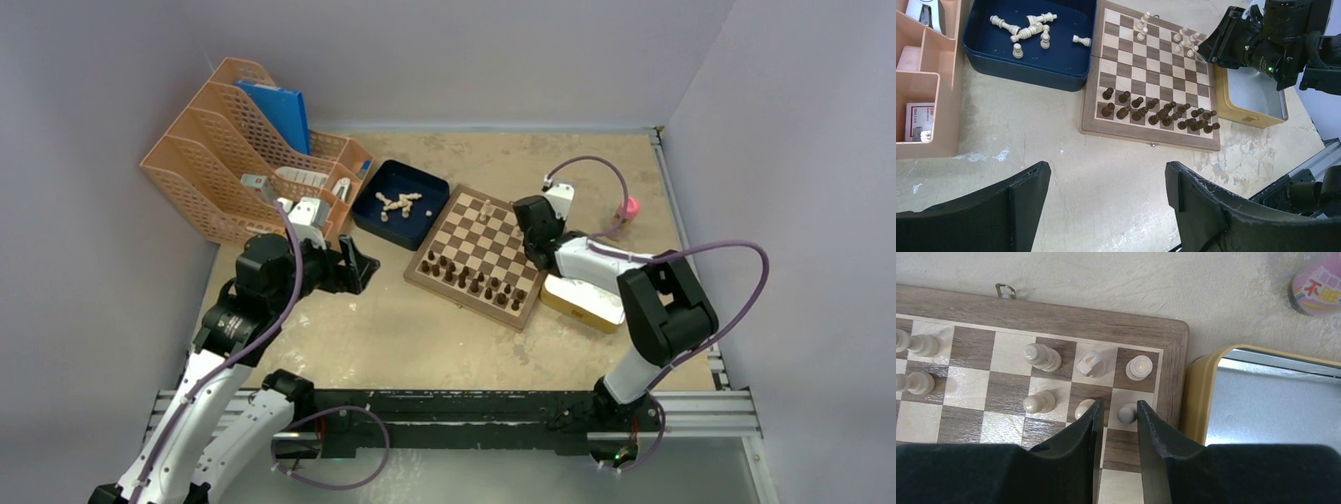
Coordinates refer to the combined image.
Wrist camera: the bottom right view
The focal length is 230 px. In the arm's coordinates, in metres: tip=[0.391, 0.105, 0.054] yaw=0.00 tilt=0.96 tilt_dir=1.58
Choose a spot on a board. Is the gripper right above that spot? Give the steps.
Board: pixel (1054, 317)
Going straight down, the gripper lands at: (1121, 404)
Offset right in the picture ≈ -0.049 m
Offset up in the picture ≈ 0.065 m
Picture right, in the arm's axes = (cos(yaw), sin(yaw)) = (cos(0.00), sin(0.00)) = (1.000, 0.000)
Picture up, in the arm's axes = (-sin(yaw), cos(yaw)) = (0.000, 1.000)
Move = offset right · picture right + offset up · picture up = -0.049 · (1.000, 0.000) + 0.065 · (0.000, 1.000) = (-0.049, 0.065) m
New position = tip + move = (0.391, 0.105) + (-0.049, 0.065) = (0.342, 0.170) m
Distance to move = √((-0.049)² + 0.065²) = 0.081 m
Lined up (within 0.02 m)? 0.081 ≥ 0.02, so no
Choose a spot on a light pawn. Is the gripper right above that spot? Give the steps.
Light pawn: pixel (1127, 413)
Going straight down, the gripper lands at: (1121, 404)
Offset right in the picture ≈ 0.005 m
Offset up in the picture ≈ -0.006 m
Picture right, in the arm's axes = (cos(yaw), sin(yaw)) = (cos(0.00), sin(0.00)) = (1.000, 0.000)
Picture up, in the arm's axes = (-sin(yaw), cos(yaw)) = (0.000, 1.000)
Move = offset right · picture right + offset up · picture up = 0.005 · (1.000, 0.000) + (-0.006) · (0.000, 1.000) = (0.005, -0.006) m
New position = tip + move = (0.391, 0.105) + (0.005, -0.006) = (0.396, 0.099) m
Distance to move = √(0.005² + (-0.006)²) = 0.008 m
Lined up (within 0.02 m)? 0.008 < 0.02, so yes
